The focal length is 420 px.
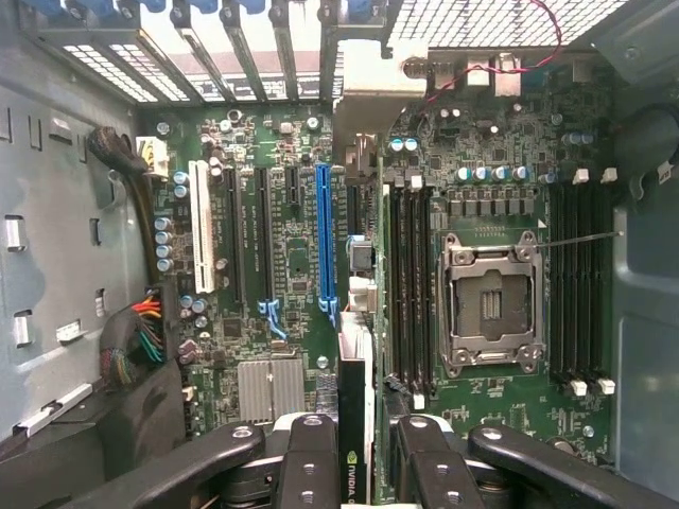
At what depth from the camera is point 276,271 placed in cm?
28.8

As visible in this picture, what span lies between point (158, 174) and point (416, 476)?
244 millimetres

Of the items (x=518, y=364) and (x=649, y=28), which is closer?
(x=649, y=28)

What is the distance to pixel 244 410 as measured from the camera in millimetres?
288

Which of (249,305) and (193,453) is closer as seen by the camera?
(193,453)

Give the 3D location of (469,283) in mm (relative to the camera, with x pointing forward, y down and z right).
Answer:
(292, 17, 92)

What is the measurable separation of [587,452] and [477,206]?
0.203m

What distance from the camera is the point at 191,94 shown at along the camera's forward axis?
0.258 metres

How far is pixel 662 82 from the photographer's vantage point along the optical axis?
0.240 m

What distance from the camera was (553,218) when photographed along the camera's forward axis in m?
0.294

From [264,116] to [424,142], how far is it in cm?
11.1

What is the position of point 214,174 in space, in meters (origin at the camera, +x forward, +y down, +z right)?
(0.273, -0.056, -0.081)

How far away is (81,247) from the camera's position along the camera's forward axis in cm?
20.9

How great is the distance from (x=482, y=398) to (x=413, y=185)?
0.162 metres

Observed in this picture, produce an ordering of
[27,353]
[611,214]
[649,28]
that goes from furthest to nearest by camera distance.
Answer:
1. [611,214]
2. [649,28]
3. [27,353]

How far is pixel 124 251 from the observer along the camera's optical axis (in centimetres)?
25.4

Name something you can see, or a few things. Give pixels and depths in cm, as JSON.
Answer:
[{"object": "board", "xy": [286, 286], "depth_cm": 28.9}, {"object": "gpu", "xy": [353, 372], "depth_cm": 12.5}, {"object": "empty socket", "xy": [490, 301], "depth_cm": 29.5}]

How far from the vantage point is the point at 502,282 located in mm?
294
